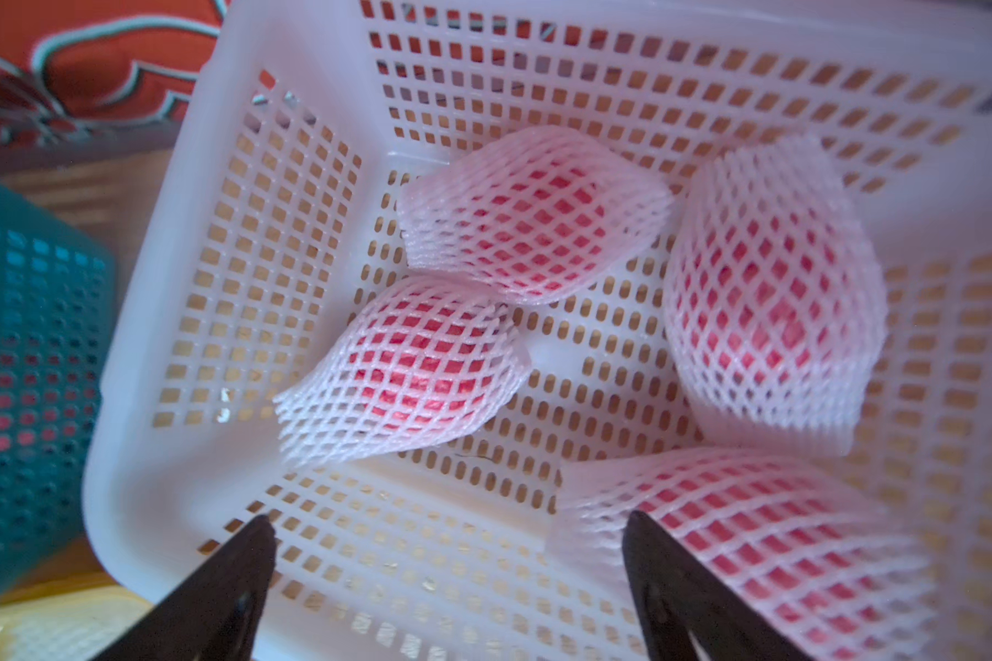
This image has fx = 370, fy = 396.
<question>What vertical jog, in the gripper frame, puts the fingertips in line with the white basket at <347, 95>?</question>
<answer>It's 0.101 m up.</answer>
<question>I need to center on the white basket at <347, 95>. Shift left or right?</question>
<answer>Left, as far as I can tell.</answer>
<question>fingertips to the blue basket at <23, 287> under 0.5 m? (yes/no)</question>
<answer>yes</answer>
